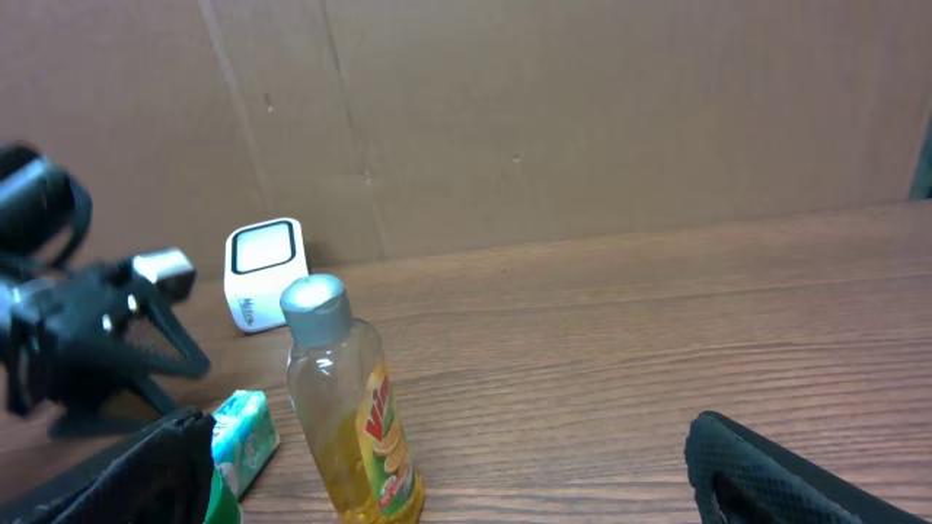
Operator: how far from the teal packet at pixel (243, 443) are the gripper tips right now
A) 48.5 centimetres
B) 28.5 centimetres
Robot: B)
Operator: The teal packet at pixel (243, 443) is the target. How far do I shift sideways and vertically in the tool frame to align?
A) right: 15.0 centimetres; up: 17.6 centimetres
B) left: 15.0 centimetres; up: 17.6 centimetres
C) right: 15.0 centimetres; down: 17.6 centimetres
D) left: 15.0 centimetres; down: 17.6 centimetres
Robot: D)
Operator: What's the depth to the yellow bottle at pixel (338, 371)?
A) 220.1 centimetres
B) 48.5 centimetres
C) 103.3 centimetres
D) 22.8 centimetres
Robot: D)
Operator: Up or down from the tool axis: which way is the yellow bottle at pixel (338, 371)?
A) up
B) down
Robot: B)
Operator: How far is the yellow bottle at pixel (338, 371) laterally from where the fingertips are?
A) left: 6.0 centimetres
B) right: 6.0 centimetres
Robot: A)
